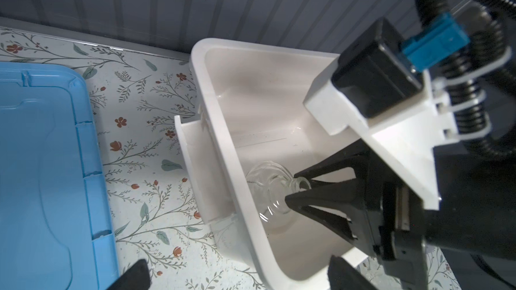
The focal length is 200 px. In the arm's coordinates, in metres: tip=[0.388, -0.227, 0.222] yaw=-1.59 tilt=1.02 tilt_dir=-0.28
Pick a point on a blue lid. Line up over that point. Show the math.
Blue lid: pixel (21, 164)
Going straight down, the gripper lands at: (177, 272)
Gap right in the image ≈ -0.199 m
Gap up in the image ≈ 0.107 m
Image right, in the arm's axes = (cos(yaw), sin(yaw)) = (cos(-1.59), sin(-1.59)) = (-0.019, -1.000)
Image up, in the arm's axes = (-sin(yaw), cos(yaw)) = (1.000, -0.019)
Move = gap right * image right + gap up * image up = -0.199 * (-0.019, -1.000) + 0.107 * (1.000, -0.019) = (0.111, 0.197) m
Target = tip + move = (0.388, -0.227) + (0.111, 0.197) = (0.499, -0.030) m
Length of the move = sqrt(0.111^2 + 0.197^2) = 0.226 m
Lined up before the move (within 0.02 m)? 0.226 >= 0.02, so no
